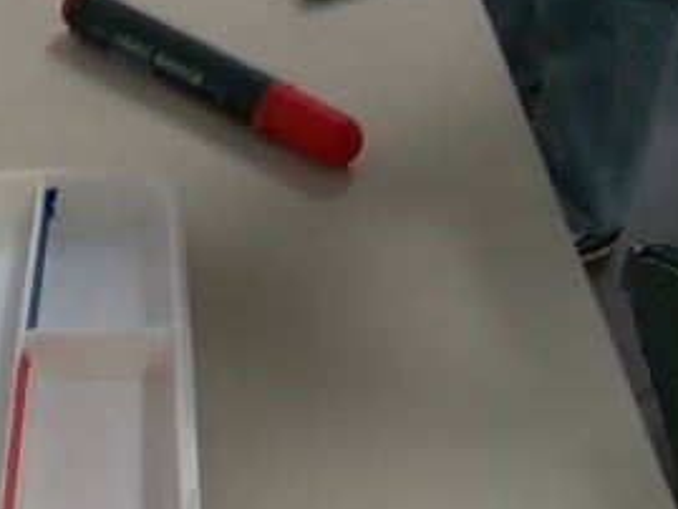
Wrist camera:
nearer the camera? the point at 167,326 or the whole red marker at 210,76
the point at 167,326

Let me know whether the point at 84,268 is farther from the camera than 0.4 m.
no

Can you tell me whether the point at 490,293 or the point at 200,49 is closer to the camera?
the point at 490,293

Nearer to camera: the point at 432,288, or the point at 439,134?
the point at 432,288

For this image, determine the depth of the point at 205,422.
0.230 m

